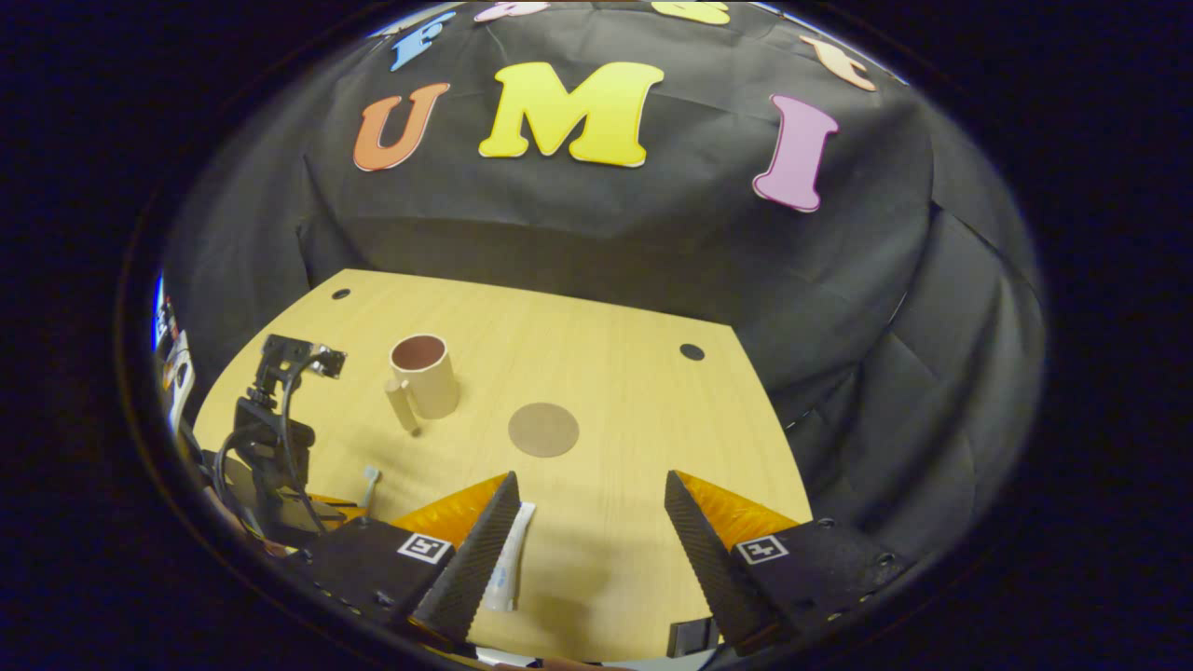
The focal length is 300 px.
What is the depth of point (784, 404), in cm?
82.8
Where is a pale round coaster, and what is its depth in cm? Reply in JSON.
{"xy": [544, 427], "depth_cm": 37.0}
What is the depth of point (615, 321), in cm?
63.4
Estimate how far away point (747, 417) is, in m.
0.437
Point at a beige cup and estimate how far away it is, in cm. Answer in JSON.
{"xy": [424, 388], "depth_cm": 30.3}
